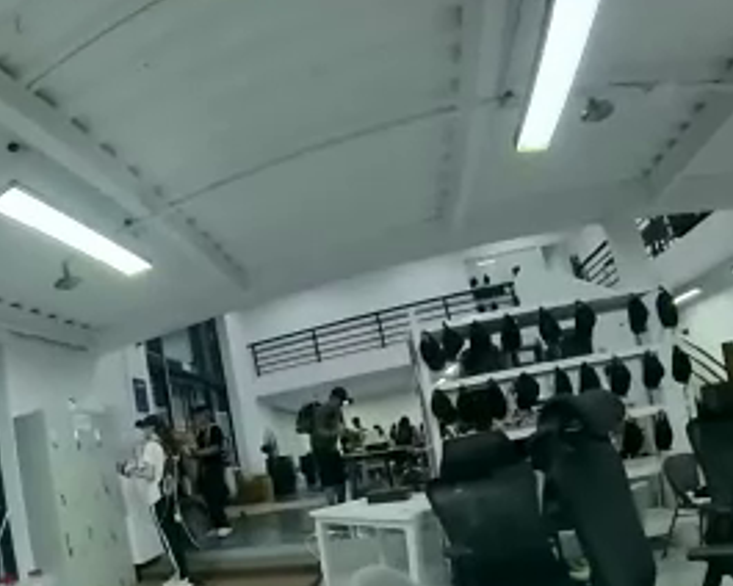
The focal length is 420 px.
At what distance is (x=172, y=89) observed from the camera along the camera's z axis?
1.919m

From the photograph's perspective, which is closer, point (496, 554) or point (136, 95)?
point (496, 554)

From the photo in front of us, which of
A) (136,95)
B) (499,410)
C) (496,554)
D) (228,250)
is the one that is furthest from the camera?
(228,250)

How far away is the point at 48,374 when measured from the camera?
3152 millimetres

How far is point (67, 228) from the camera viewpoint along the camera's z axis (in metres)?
1.910

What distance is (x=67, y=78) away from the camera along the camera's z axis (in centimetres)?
158.2

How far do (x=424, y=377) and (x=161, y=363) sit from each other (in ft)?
12.472

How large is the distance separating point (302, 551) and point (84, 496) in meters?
2.007

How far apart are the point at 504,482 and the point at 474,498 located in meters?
0.167

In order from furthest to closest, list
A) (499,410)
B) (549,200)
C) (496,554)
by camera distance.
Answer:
(549,200), (499,410), (496,554)

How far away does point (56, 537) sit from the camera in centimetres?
213.2

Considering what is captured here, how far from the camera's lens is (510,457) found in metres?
1.901

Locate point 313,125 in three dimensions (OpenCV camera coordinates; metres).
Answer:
(-0.256, -0.960, 2.512)

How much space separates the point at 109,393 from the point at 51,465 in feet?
5.536

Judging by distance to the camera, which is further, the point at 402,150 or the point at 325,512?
the point at 402,150

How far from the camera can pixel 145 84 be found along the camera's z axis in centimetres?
182.4

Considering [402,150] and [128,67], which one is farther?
[402,150]

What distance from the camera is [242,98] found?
84.66 inches

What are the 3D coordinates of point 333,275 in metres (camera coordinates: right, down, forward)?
(-0.297, -0.168, 4.043)

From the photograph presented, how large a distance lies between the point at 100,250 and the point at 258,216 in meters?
1.257

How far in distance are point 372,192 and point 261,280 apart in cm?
132.9

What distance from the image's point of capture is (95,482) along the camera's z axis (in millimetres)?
2726

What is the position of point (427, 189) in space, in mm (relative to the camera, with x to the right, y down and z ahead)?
(470, -788, 3494)
